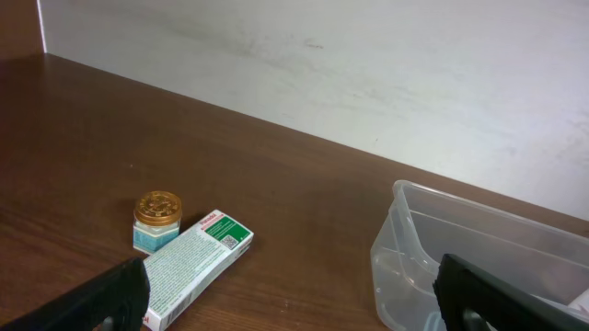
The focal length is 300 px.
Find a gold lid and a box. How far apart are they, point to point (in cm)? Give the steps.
Gold lid: at (158, 207), depth ≈ 26.6 cm
Box: at (185, 266), depth ≈ 24.8 cm
Difference in the image plane ≈ 5.6 cm
Depth difference = 26.6 - 24.8 = 1.8 cm
Straight-line distance = √(difference in the image plane² + depth difference²) = √(5.6² + 1.8²) = 5.9 cm
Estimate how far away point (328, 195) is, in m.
0.46
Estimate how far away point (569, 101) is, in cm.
55.7
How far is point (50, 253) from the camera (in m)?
0.26
